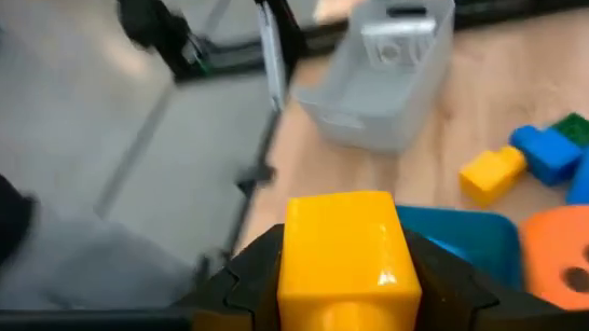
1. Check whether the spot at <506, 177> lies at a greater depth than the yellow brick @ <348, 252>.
yes
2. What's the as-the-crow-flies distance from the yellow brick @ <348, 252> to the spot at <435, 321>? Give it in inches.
~0.9 in
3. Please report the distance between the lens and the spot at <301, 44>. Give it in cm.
I'd estimate 57.9 cm.
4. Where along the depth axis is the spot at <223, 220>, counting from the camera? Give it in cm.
46.6 cm from the camera.
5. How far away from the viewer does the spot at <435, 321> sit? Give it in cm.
7.0 cm.
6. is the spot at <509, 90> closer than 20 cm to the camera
no
